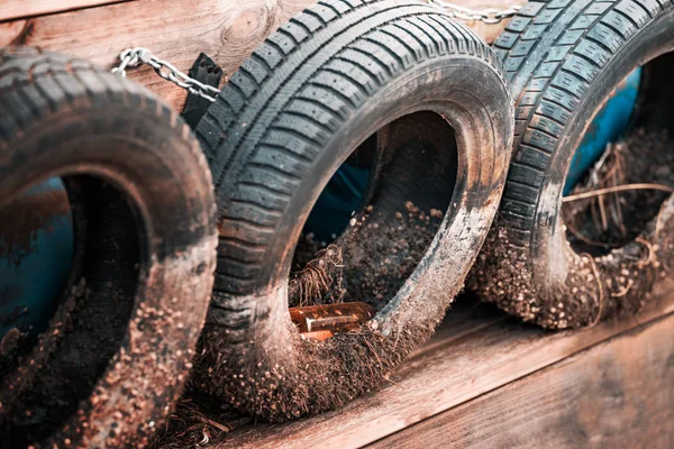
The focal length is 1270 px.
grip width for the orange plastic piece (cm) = 5
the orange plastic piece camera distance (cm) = 218
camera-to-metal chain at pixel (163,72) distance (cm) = 199
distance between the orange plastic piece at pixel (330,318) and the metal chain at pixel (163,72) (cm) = 51
